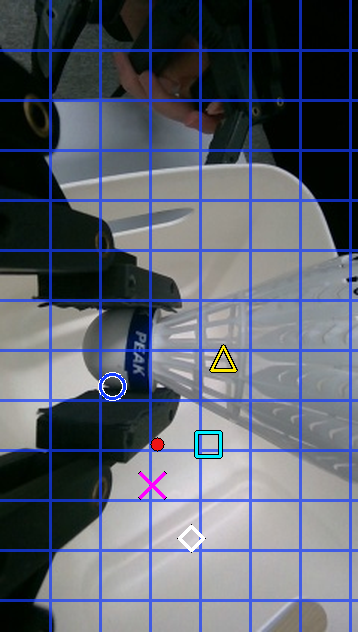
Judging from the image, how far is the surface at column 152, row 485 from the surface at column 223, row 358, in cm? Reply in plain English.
Roughly 24.0 cm in a straight line.
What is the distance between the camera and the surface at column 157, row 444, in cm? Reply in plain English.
Around 27.0 cm.
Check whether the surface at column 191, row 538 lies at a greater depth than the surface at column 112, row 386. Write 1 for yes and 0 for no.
1
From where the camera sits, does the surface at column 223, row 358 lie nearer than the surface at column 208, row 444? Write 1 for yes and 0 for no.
1
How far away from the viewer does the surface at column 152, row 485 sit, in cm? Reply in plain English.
Estimated at 26.6 cm.
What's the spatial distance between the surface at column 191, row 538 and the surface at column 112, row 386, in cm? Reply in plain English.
I'd say 24.9 cm.
